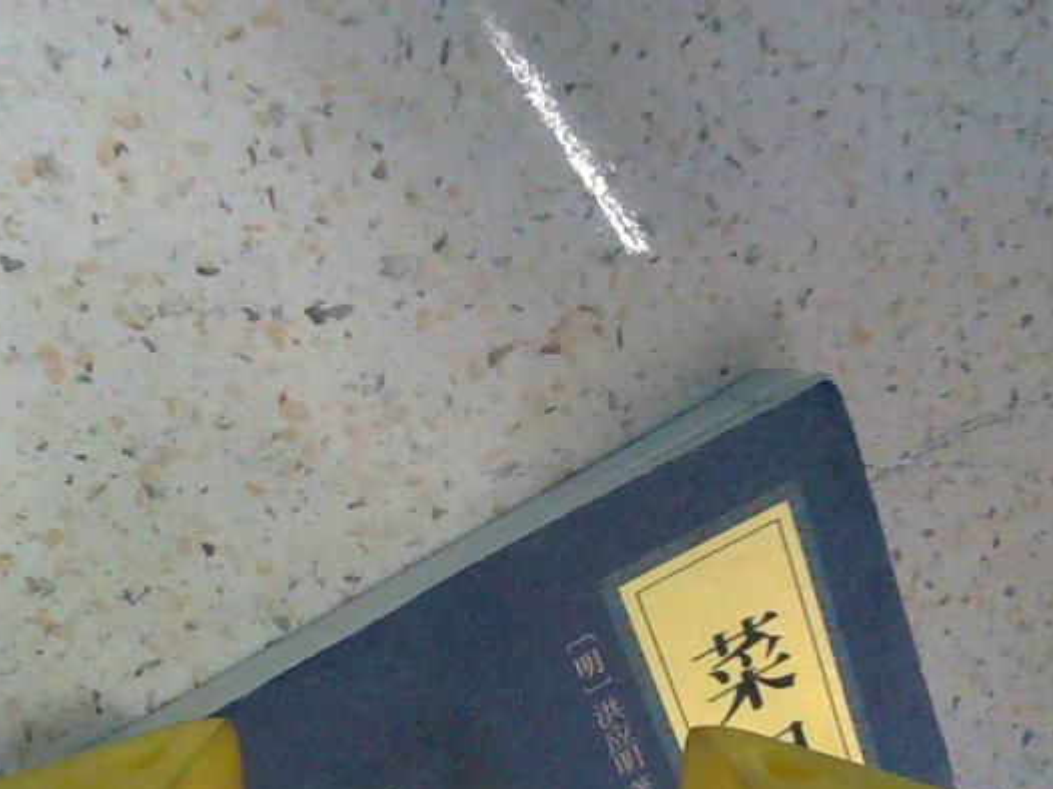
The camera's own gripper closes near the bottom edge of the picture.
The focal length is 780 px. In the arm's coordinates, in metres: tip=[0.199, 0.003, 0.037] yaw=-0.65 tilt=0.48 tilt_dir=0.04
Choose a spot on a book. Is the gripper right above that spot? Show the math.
Book: pixel (463, 741)
Spot straight below the gripper: (411, 701)
Offset right in the picture ≈ 0.008 m
Offset up in the picture ≈ -0.007 m
Picture right, in the arm's axes = (cos(yaw), sin(yaw)) = (cos(-0.65), sin(-0.65)) = (0.796, -0.605)
Picture up, in the arm's axes = (-sin(yaw), cos(yaw)) = (0.605, 0.796)
Move = offset right × picture right + offset up × picture up = 0.008 × (0.796, -0.605) + (-0.007) × (0.605, 0.796) = (0.002, -0.010) m
Target = tip + move = (0.199, 0.003) + (0.002, -0.010) = (0.201, -0.007) m
Length of the move = √(0.002² + (-0.010)²) = 0.010 m
Lined up (within 0.02 m)? 0.010 < 0.02, so yes
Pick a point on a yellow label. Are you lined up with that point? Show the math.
Yellow label: pixel (725, 615)
Spot straight below the gripper: (411, 701)
Offset right in the picture ≈ 0.050 m
Offset up in the picture ≈ 0.008 m
Picture right, in the arm's axes = (cos(yaw), sin(yaw)) = (cos(-0.65), sin(-0.65)) = (0.796, -0.605)
Picture up, in the arm's axes = (-sin(yaw), cos(yaw)) = (0.605, 0.796)
Move = offset right × picture right + offset up × picture up = 0.050 × (0.796, -0.605) + 0.008 × (0.605, 0.796) = (0.045, -0.024) m
Target = tip + move = (0.199, 0.003) + (0.045, -0.024) = (0.244, -0.021) m
Length of the move = √(0.045² + (-0.024)²) = 0.051 m
Lined up (within 0.02 m)? 0.051 ≥ 0.02, so no
